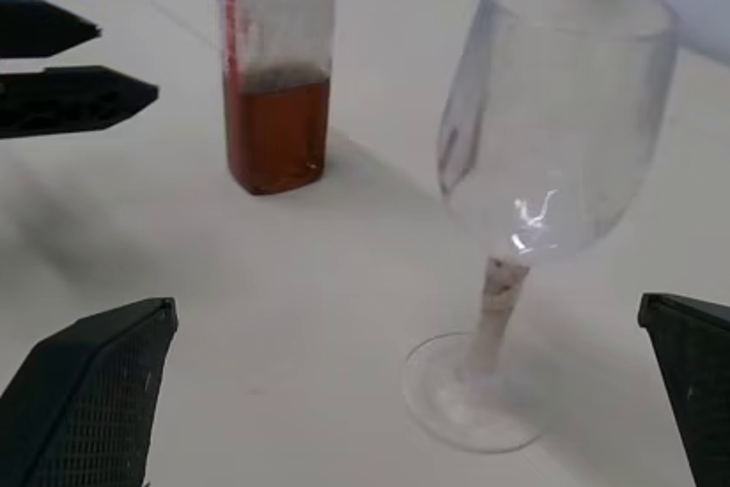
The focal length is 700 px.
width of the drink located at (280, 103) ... 2 in.
